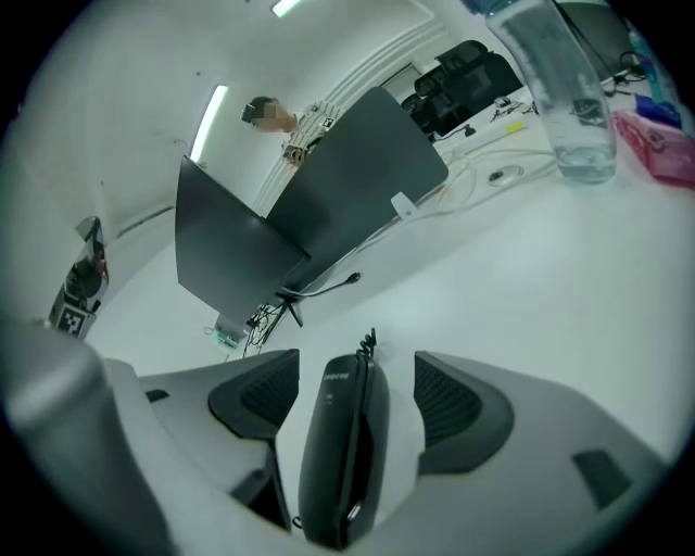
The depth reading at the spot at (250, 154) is 263.7 cm.
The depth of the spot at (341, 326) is 29.7 cm.
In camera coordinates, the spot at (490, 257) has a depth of 15.6 cm.
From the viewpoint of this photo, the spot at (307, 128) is 76.2 cm away.
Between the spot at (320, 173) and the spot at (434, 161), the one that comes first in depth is the spot at (434, 161).
